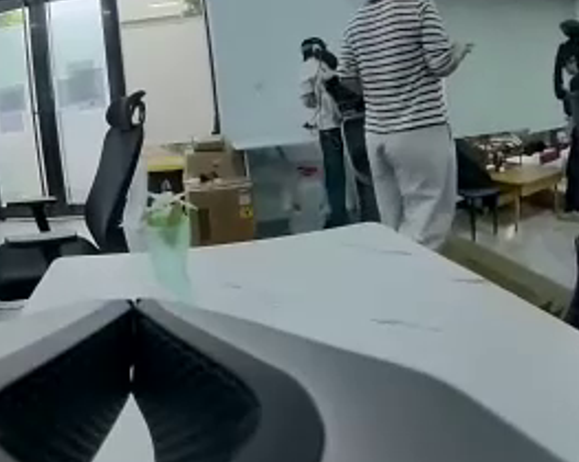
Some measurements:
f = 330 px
Question: Is it more than 6.2m from the camera to the point at (23, 223)? (Y/N)
Answer: N

Question: Along the viewing direction, how far away is the point at (289, 95)? Tell me briefly.
Answer: Maybe 2.89m.

Question: Could you figure out which of the point at (241, 254) and the point at (293, 128) is farther away? Tell me briefly.
Answer: The point at (293, 128) is further away.

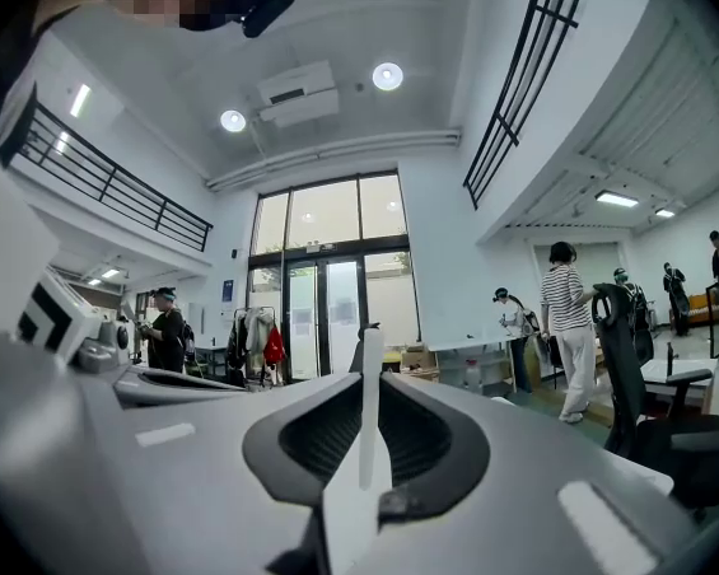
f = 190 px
Question: Is it more than 4m from the camera to the point at (498, 248)? (Y/N)
Answer: N

Question: Along the viewing direction, how far away is the point at (463, 186)? Tell me briefly.
Answer: Maybe 3.09m.

Question: Could you figure out which of the point at (396, 103) and the point at (264, 234) is farther away? Tell me briefly.
Answer: The point at (264, 234) is further away.

